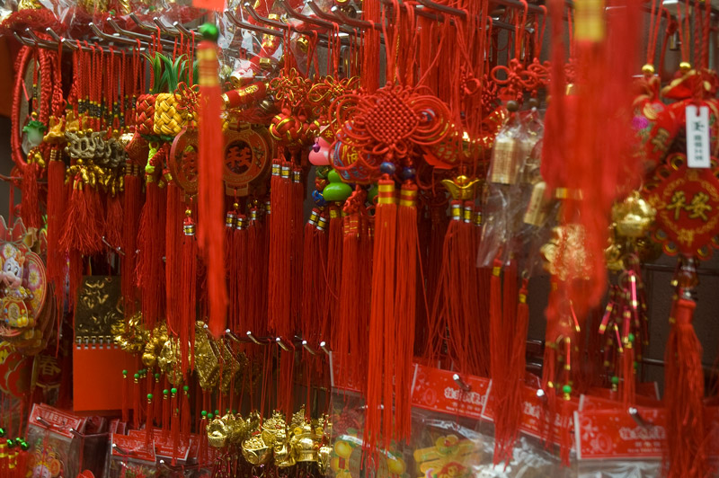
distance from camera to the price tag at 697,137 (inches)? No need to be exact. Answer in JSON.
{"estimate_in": 41}

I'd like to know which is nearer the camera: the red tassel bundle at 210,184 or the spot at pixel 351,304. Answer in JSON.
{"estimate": "red tassel bundle at 210,184"}

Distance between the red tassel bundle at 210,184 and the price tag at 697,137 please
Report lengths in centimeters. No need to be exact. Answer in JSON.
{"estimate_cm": 42}

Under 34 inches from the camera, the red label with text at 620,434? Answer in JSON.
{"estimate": false}

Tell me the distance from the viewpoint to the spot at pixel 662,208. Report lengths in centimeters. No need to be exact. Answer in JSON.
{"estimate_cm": 107}

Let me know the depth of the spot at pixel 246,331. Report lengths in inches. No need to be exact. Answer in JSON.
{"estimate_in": 62}

